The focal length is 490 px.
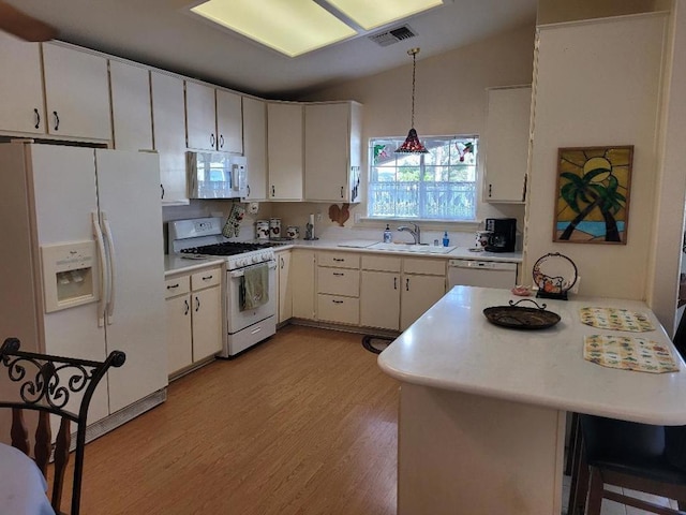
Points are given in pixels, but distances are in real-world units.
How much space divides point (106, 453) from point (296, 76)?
3594mm

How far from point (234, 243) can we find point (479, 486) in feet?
11.9

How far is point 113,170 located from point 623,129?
109 inches

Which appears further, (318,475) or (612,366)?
(318,475)

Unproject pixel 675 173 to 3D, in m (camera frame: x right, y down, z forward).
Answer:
(1.58, -0.40, 2.33)

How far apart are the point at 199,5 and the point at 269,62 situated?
4.09 ft

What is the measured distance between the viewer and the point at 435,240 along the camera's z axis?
496 cm

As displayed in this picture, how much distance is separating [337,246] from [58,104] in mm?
2672

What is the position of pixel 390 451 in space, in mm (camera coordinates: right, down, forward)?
(266, 1079, 2736)

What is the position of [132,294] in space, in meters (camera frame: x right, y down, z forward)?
(-1.27, 0.22, 2.96)

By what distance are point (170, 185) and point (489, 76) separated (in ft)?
9.95

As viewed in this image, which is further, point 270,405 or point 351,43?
point 351,43

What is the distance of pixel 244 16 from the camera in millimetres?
3393

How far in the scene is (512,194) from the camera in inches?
168

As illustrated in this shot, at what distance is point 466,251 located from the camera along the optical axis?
4547 millimetres

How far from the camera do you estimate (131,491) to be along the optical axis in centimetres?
238

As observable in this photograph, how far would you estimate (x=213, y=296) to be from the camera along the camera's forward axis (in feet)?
12.8

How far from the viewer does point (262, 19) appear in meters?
3.48

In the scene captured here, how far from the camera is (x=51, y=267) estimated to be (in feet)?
8.18

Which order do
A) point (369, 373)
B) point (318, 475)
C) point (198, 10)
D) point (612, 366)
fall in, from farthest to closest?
point (369, 373) → point (198, 10) → point (318, 475) → point (612, 366)

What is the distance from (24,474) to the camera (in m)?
1.17

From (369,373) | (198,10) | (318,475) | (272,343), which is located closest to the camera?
(318,475)

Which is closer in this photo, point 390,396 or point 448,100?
point 390,396
